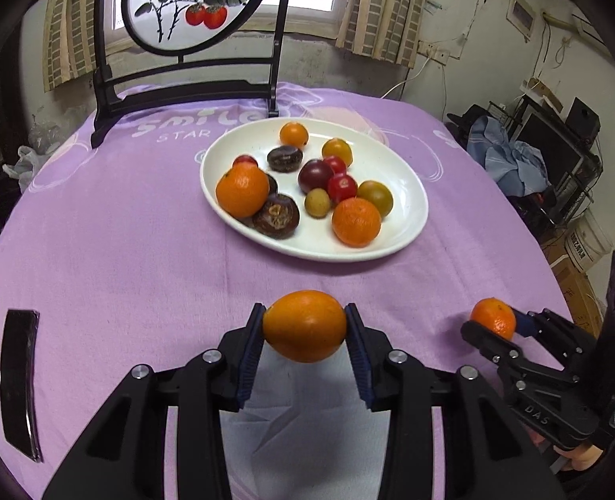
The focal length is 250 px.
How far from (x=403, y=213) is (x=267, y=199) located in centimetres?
15.2

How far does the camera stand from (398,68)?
2.766ft

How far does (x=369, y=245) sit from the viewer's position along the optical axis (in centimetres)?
22.4

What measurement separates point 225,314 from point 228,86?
0.397m

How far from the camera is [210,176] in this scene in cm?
22.6

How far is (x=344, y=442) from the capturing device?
12.9 centimetres

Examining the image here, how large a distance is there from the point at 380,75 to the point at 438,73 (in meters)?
0.335

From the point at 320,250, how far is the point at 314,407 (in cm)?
12.9

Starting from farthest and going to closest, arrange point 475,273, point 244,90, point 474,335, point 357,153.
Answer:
1. point 244,90
2. point 357,153
3. point 475,273
4. point 474,335

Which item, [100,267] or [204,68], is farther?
[204,68]

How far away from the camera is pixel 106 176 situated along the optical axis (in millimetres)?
238

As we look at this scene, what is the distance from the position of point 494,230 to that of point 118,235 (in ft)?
1.601

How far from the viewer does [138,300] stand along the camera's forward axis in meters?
0.162

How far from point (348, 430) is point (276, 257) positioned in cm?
15.3

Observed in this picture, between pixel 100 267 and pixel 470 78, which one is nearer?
pixel 100 267

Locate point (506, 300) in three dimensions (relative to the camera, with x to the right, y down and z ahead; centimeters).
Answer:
(24.1, 6.1, 21.9)

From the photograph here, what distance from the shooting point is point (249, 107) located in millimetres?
390

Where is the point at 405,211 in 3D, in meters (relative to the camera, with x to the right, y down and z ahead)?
(0.111, -0.043, 0.260)

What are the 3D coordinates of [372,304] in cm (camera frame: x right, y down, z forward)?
(5.6, 4.6, 20.1)

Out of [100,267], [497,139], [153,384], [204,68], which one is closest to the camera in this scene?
[153,384]

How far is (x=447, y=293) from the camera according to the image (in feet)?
0.715

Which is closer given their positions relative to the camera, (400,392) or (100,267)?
(400,392)

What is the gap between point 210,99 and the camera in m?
0.359
